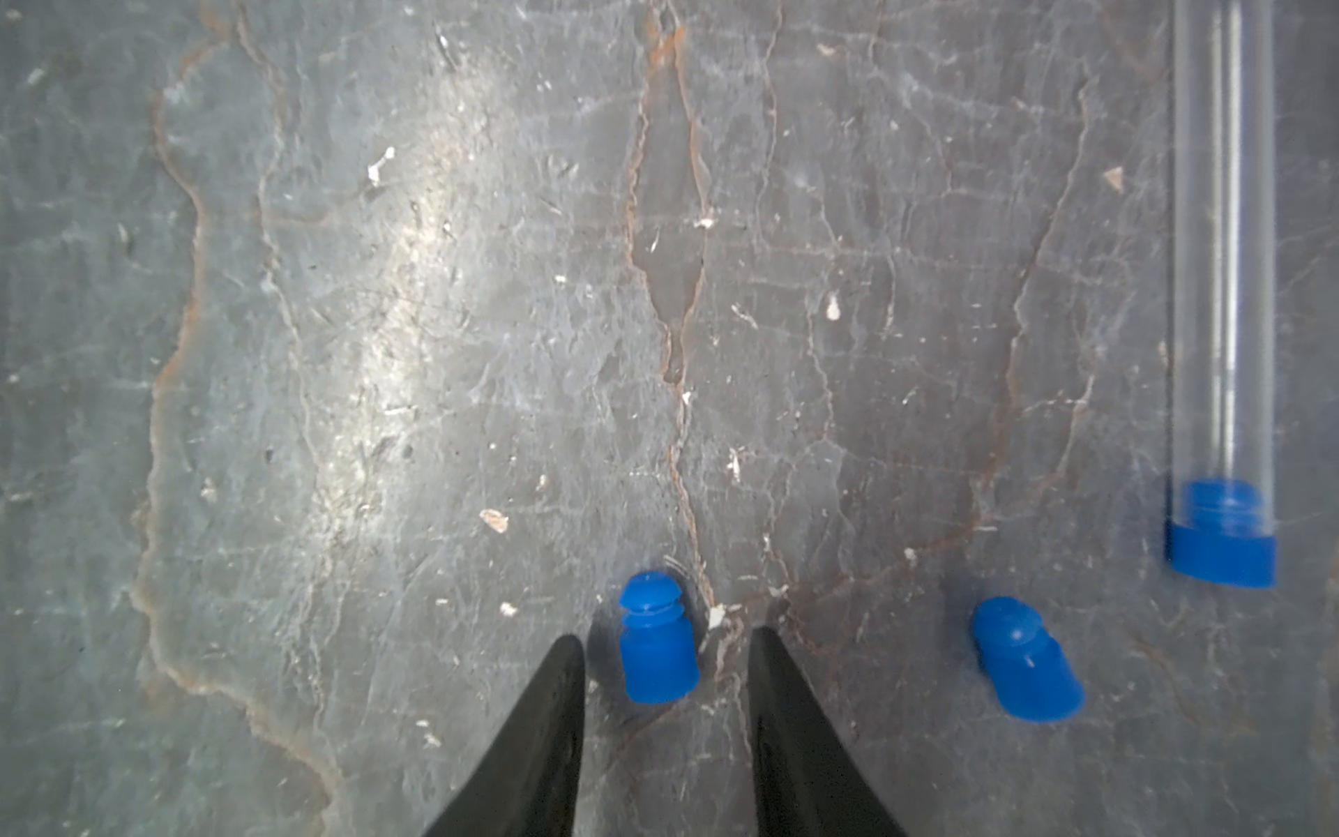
Input: Does the seated blue stopper at (657,649) fit in 30 millimeters of space side to side?
A. Yes
B. No
Output: A
Input: What is the depth value of the seated blue stopper at (657,649)?
A. 152 millimeters
B. 97 millimeters
C. 239 millimeters
D. 61 millimeters
Output: B
